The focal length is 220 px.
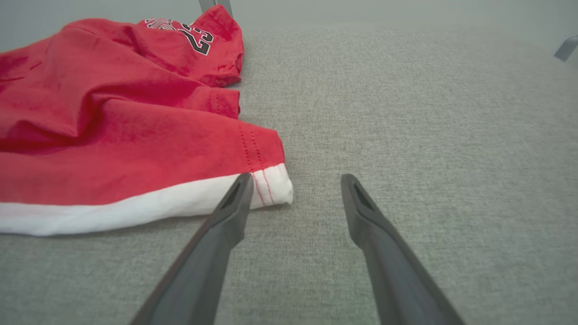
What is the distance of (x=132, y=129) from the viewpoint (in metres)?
0.130

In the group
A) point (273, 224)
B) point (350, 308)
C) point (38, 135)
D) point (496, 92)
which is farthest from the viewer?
point (496, 92)

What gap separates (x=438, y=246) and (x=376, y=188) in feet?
0.127

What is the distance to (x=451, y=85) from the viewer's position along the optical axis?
0.602ft

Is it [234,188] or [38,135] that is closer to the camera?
[234,188]

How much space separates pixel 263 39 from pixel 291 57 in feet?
0.212

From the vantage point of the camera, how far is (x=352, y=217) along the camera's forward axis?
0.085 m

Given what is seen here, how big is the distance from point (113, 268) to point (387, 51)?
27.6cm

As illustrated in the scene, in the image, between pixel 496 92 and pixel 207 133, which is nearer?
pixel 207 133

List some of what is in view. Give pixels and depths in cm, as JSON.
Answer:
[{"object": "garment", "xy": [113, 135], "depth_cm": 13.7}]

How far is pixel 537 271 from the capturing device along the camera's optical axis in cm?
9.4

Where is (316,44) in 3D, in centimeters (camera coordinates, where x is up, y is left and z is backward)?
(12.9, -3.0, -24.3)

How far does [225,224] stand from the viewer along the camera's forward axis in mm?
75

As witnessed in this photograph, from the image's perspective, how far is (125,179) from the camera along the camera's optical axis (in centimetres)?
12.0

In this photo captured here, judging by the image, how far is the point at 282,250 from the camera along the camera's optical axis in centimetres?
10.5

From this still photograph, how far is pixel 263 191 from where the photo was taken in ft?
0.353

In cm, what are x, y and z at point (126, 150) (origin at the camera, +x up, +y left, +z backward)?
(0.7, 9.8, -13.2)

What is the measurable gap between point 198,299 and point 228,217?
0.088 feet
